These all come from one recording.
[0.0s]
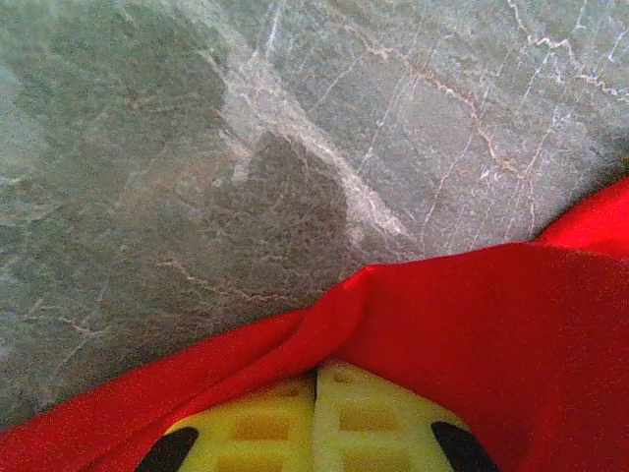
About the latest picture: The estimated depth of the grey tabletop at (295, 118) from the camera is 71 mm.
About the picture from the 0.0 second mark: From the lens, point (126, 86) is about 60 mm away.
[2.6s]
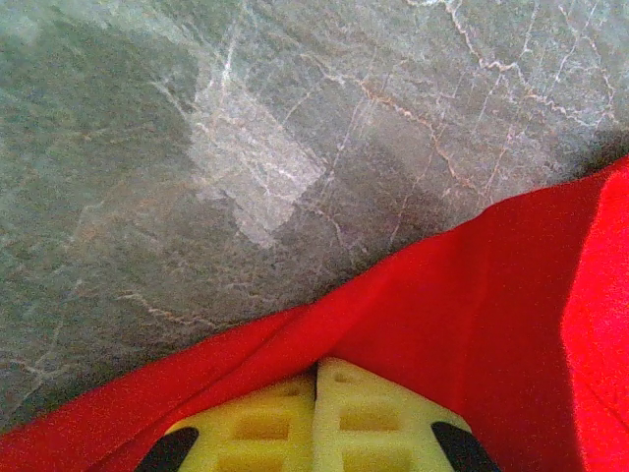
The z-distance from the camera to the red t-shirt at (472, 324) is 80 mm.
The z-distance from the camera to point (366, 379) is 80 mm.
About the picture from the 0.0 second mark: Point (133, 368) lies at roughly 75 mm from the camera.
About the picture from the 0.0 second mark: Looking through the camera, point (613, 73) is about 100 mm away.
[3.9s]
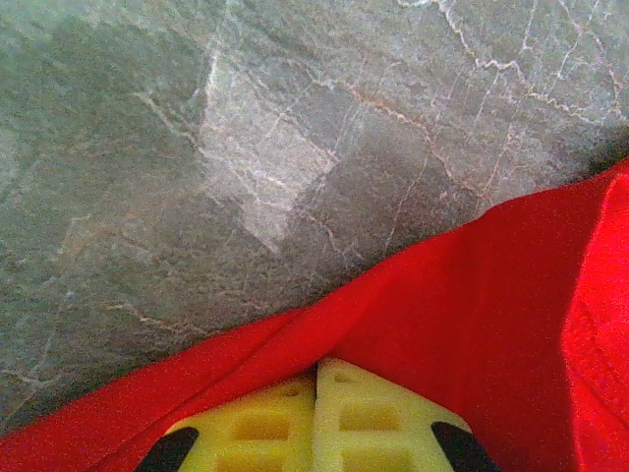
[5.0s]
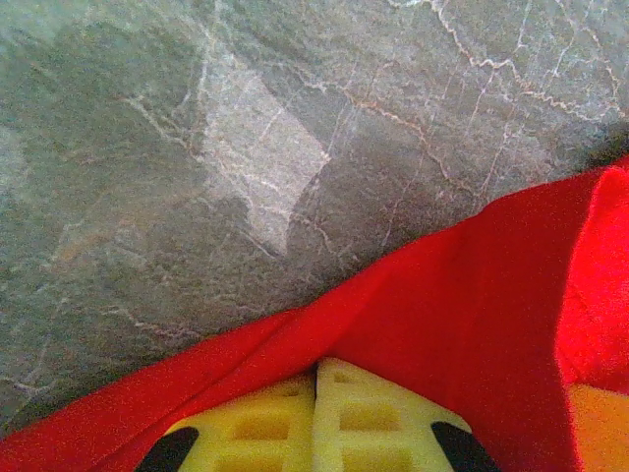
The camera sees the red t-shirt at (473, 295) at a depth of 74 mm.
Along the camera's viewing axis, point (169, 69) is 62 mm out.
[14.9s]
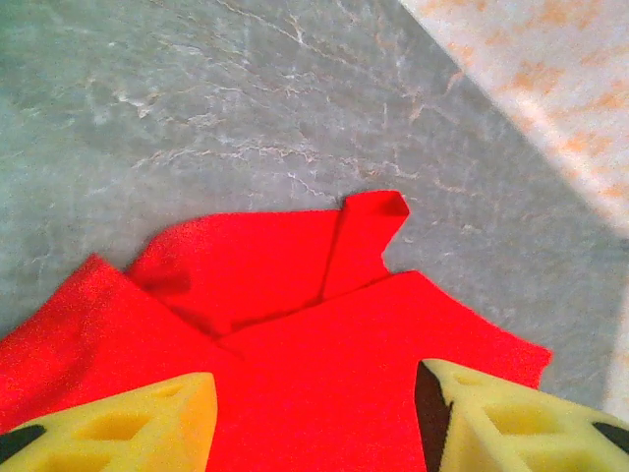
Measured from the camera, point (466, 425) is 64 mm away.
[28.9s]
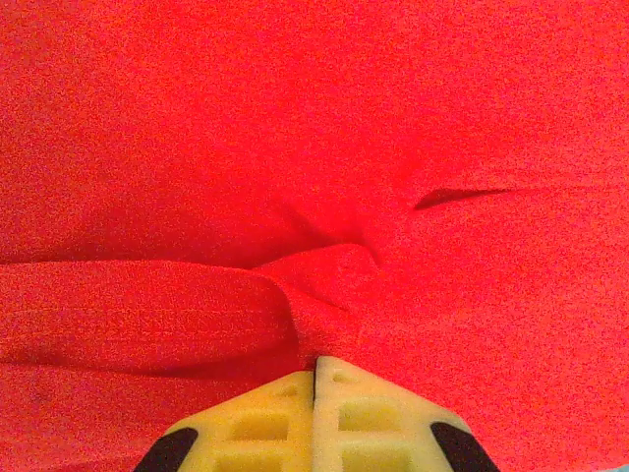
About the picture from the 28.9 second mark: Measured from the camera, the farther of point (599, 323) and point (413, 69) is point (599, 323).
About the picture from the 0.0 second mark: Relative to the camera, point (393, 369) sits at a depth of 78 mm.
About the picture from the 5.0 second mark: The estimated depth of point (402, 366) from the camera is 78 mm.
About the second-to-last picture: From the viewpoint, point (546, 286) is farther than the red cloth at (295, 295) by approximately 229 mm.
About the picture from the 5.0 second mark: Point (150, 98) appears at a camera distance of 62 mm.
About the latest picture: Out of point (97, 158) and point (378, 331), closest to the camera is point (97, 158).
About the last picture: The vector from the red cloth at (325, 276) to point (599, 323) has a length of 111 mm.
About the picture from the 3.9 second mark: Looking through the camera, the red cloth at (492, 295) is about 77 mm away.
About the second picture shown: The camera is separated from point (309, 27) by 70 mm.
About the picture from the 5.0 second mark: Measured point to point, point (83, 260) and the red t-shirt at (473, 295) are 71 mm apart.
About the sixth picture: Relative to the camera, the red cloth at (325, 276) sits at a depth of 120 mm.
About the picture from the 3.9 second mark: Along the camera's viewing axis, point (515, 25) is 89 mm out.
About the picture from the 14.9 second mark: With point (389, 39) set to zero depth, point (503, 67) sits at 70 mm.
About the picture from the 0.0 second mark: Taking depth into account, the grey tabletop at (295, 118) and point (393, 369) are 53 mm apart.
